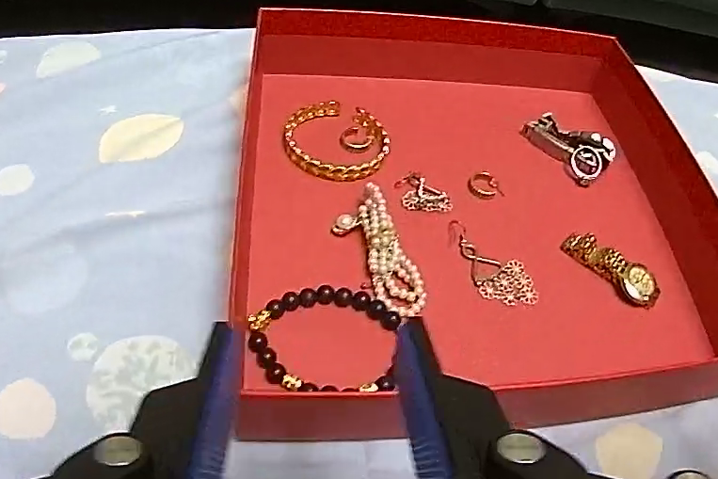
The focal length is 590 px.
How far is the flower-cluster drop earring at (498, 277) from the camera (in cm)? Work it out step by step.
Physical size: about 4.2 cm
Endpoints: (462, 258), (537, 299)
Size in the image = sqrt((537 - 462)^2 + (299 - 258)^2) = 85 px
Depth = focal length * physical size / size in the image = 590 * 4.2 / 85 = 29.2 cm
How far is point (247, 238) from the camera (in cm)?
25.4
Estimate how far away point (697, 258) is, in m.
0.26
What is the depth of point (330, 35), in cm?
34.8
